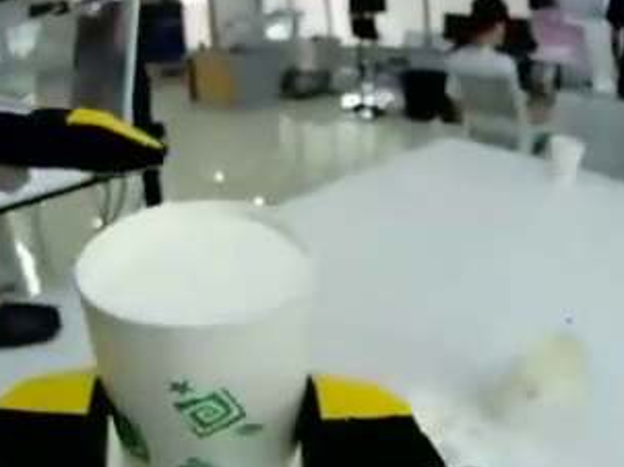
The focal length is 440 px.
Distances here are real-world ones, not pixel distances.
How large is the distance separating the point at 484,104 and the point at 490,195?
181.7 centimetres

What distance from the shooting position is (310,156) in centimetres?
411.3

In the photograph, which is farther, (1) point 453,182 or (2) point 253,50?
(2) point 253,50

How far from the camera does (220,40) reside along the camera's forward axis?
20.091 feet

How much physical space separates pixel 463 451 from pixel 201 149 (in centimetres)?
428.3

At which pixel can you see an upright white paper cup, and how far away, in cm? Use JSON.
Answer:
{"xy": [197, 337], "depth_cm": 7.6}

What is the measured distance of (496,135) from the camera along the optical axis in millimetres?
2549

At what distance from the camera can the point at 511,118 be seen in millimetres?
2404

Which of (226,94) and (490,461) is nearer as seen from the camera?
(490,461)

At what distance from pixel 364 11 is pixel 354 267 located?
498.9 centimetres

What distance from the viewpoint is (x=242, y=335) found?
80 mm

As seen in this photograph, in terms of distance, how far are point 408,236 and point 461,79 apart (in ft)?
6.697

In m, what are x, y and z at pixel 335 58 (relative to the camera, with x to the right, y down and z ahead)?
(0.467, -2.720, 6.597)

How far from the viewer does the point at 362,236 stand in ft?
2.499

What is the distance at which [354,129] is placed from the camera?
4.972m

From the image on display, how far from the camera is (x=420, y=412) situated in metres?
0.421

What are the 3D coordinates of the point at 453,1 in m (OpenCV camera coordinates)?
(2.397, -3.410, 5.893)

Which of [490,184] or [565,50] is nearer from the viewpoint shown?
[490,184]
